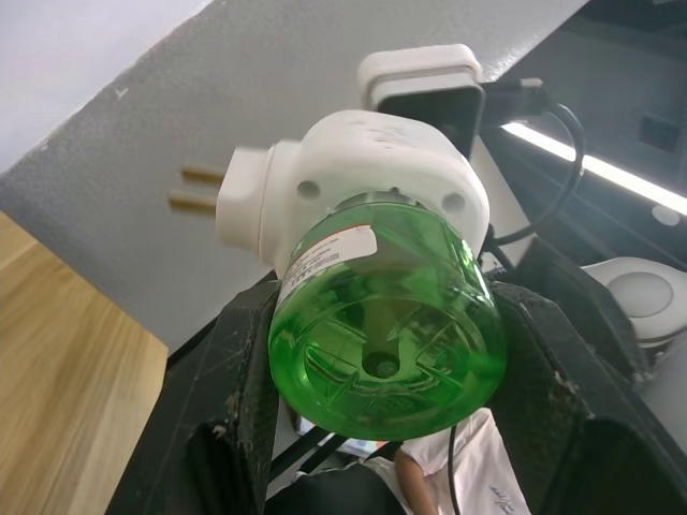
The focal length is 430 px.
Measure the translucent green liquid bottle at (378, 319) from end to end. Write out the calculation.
Physical size ≈ 4.9 cm
Endpoints: (352, 207), (407, 437)
Size in pixels = √((407 − 352)² + (437 − 207)²) = 236 px
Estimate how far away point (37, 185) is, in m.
0.570
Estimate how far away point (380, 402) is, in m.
0.083
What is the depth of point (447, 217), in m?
0.122
